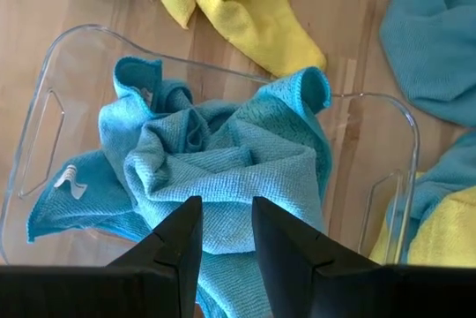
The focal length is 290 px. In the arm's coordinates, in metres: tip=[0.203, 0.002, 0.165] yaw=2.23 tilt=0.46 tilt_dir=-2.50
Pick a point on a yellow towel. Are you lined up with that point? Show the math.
Yellow towel: pixel (256, 23)
Going straight down, the gripper lands at: (220, 204)
Gap right in the picture ≈ 0.043 m
Gap up in the picture ≈ 0.176 m
Picture right, in the arm's axes = (cos(yaw), sin(yaw)) = (cos(2.23), sin(2.23)) = (-0.612, 0.790)
Picture up, in the arm's axes = (-sin(yaw), cos(yaw)) = (-0.790, -0.612)
Move = gap right · picture right + gap up · picture up = 0.043 · (-0.612, 0.790) + 0.176 · (-0.790, -0.612) = (-0.165, -0.074) m
Goal = tip + move = (0.203, 0.002) + (-0.165, -0.074) = (0.038, -0.072) m
Length of the move = √((-0.165)² + (-0.074)²) = 0.181 m
Lined up (within 0.02 m)? 0.181 ≥ 0.02, so no
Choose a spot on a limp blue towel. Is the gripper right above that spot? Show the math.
Limp blue towel: pixel (225, 151)
Going straight down, the gripper lands at: (220, 204)
Gap right in the picture ≈ 0.003 m
Gap up in the picture ≈ 0.035 m
Picture right, in the arm's axes = (cos(yaw), sin(yaw)) = (cos(2.23), sin(2.23)) = (-0.612, 0.790)
Picture up, in the arm's axes = (-sin(yaw), cos(yaw)) = (-0.790, -0.612)
Move = gap right · picture right + gap up · picture up = 0.003 · (-0.612, 0.790) + 0.035 · (-0.790, -0.612) = (-0.029, -0.019) m
Goal = tip + move = (0.203, 0.002) + (-0.029, -0.019) = (0.174, -0.017) m
Length of the move = √((-0.029)² + (-0.019)²) = 0.035 m
Lined up (within 0.02 m)? 0.035 ≥ 0.02, so no
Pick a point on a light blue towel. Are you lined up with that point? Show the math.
Light blue towel: pixel (433, 29)
Going straight down, the gripper lands at: (220, 204)
Gap right in the picture ≈ 0.202 m
Gap up in the picture ≈ 0.156 m
Picture right, in the arm's axes = (cos(yaw), sin(yaw)) = (cos(2.23), sin(2.23)) = (-0.612, 0.790)
Picture up, in the arm's axes = (-sin(yaw), cos(yaw)) = (-0.790, -0.612)
Move = gap right · picture right + gap up · picture up = 0.202 · (-0.612, 0.790) + 0.156 · (-0.790, -0.612) = (-0.247, 0.064) m
Goal = tip + move = (0.203, 0.002) + (-0.247, 0.064) = (-0.044, 0.066) m
Length of the move = √((-0.247)² + 0.064²) = 0.255 m
Lined up (within 0.02 m)? 0.255 ≥ 0.02, so no
